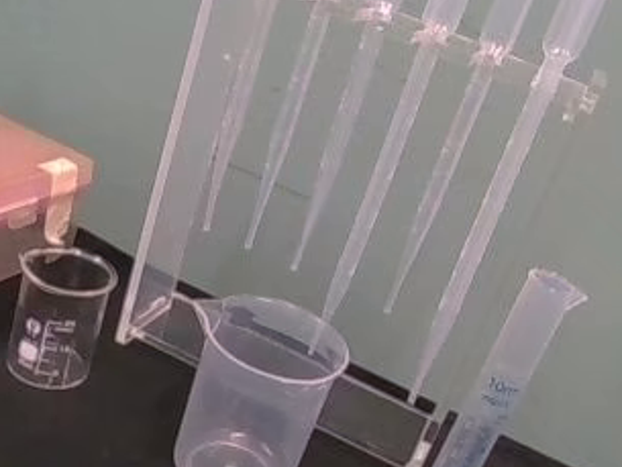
depth at the spot at pixel (x=525, y=427) (mm) = 682
the spot at pixel (x=388, y=160) z-depth (mm) = 340
more distant of the spot at pixel (x=470, y=107) / the spot at pixel (x=510, y=264) = spot at pixel (x=510, y=264)
nearest pick (the spot at pixel (x=394, y=11), the spot at pixel (x=266, y=243)) = spot at pixel (x=394, y=11)
depth reading for the spot at pixel (x=92, y=60) (mm) = 741
distance between the spot at pixel (x=266, y=243) and the spot at pixel (x=510, y=264) (mm) = 216
the spot at pixel (x=394, y=11) to the spot at pixel (x=470, y=107) dist (mm) = 48
